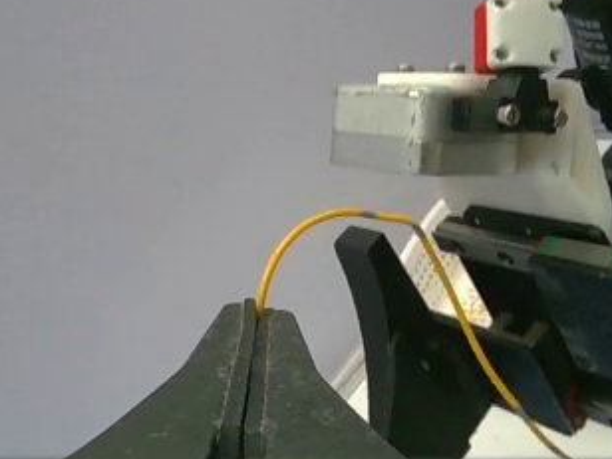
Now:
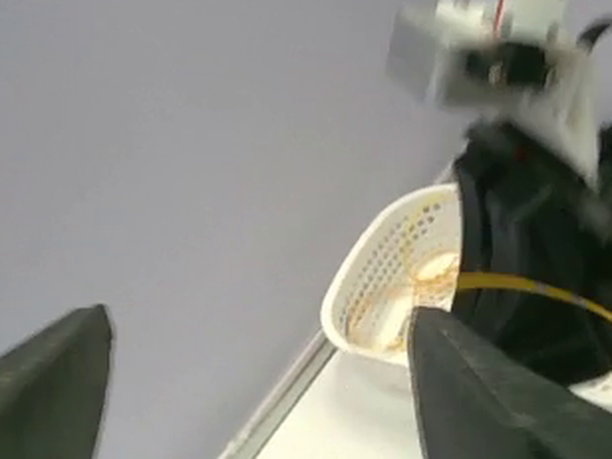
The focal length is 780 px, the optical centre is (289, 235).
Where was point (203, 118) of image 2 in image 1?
[278, 123]
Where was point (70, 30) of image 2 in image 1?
[164, 58]
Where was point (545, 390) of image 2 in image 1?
on the gripper
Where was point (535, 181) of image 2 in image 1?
moved
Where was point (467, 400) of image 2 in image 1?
on the gripper
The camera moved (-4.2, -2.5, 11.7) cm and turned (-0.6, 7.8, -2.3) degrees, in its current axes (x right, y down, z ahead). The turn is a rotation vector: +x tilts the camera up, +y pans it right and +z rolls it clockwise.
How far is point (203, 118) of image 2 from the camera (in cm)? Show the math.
Match in image 1: (278, 123)
Lens distortion: small
Without the rotation = (278, 123) rotated by (0.6, -7.8, 2.3) degrees = (176, 111)
Shift in x = 176 − 203 = -27 px
Pixels from centre = 176 − 289 = -113 px
Depth = (focal length × move right − pixels from centre × move ahead) / shift = (780 × (-4.2) − (-113) × 11.7) / (-27) = (-3276 − (-1322.1)) / (-27) = -1953.9 / (-27) = 72.4 cm
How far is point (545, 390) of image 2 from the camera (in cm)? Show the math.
Match in image 1: it moves with the camera, so can't triangulate
Depth ≈ 9.9 cm
